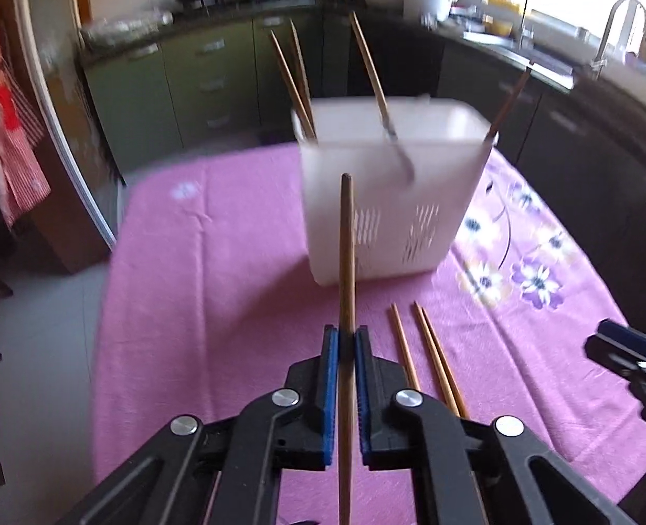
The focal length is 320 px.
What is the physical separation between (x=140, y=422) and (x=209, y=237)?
0.699 feet

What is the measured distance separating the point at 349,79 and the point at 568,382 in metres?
1.634

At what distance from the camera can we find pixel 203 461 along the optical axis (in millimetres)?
60

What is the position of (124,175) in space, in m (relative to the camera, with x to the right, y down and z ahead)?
(-1.157, -0.490, 1.563)

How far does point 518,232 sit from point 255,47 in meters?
1.609

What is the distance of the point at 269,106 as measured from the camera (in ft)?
5.581

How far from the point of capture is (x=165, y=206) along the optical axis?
39.0 cm

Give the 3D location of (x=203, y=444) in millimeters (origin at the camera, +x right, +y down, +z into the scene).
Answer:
(-29, 43, 65)

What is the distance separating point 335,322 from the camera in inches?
11.28

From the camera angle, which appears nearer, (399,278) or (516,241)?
(399,278)

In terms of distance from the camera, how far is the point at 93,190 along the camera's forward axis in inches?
42.37

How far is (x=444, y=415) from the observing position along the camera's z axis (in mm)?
69

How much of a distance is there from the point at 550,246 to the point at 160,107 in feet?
5.706

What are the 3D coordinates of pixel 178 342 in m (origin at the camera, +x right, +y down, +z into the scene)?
(-0.135, 0.074, 0.273)

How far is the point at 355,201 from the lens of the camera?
22.7 cm

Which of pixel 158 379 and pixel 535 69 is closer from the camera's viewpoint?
pixel 158 379

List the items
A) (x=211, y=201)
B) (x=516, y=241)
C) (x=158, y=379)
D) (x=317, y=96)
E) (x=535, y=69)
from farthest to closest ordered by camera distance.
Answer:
1. (x=317, y=96)
2. (x=535, y=69)
3. (x=211, y=201)
4. (x=516, y=241)
5. (x=158, y=379)

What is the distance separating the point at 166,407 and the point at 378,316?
20.9 cm

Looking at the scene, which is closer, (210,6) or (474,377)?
(474,377)

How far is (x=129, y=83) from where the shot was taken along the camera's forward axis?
3.925 feet

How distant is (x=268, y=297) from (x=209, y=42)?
1.555 m

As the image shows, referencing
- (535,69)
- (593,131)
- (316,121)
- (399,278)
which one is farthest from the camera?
(535,69)

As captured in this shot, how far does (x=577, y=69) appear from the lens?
560 mm
